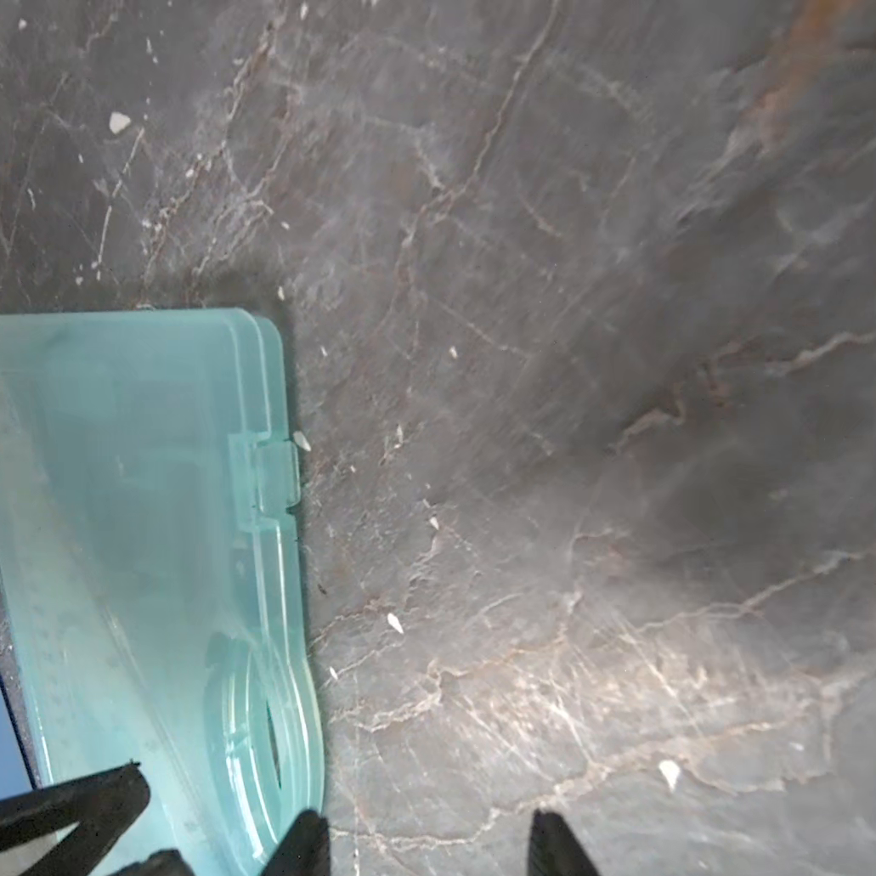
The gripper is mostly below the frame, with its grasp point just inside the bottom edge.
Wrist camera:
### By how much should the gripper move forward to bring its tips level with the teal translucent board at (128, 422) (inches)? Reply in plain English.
The remaining forward travel before the fingers are even with the teal translucent board is 5.0 in.

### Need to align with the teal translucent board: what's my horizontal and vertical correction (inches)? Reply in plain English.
Pointing the fingers straight at the teal translucent board calls for a shift of 4.3 in to the left and 1.0 in up.

